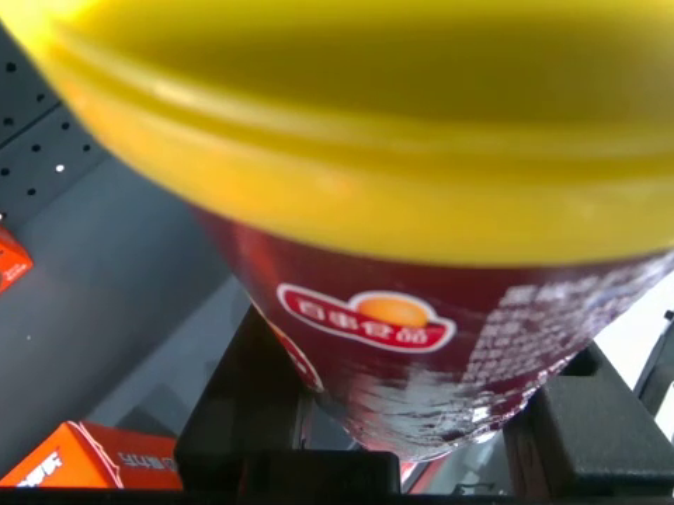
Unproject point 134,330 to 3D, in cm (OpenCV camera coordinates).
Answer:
(-13.0, 5.0, 30.1)

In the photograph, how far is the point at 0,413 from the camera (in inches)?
11.21

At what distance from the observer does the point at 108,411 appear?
27.9cm

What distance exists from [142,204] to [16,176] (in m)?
0.08

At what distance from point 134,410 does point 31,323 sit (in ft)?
0.32

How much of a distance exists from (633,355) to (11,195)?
0.50 m

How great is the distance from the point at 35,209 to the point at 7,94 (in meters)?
0.08

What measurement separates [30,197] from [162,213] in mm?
93

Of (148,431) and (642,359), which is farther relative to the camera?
(642,359)

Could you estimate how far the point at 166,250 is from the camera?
1.066ft

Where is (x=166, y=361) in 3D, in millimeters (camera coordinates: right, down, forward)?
(-106, 68, 289)

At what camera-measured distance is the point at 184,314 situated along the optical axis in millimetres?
302

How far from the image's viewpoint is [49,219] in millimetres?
343

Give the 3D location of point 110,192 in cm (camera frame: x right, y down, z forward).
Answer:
(-16.8, -4.4, 34.9)

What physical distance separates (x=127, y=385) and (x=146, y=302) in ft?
0.18

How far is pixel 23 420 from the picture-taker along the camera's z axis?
0.926 feet

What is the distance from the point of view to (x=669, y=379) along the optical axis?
0.35 meters

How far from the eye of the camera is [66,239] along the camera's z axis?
1.098 feet

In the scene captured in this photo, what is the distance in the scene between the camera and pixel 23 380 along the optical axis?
29.3 centimetres
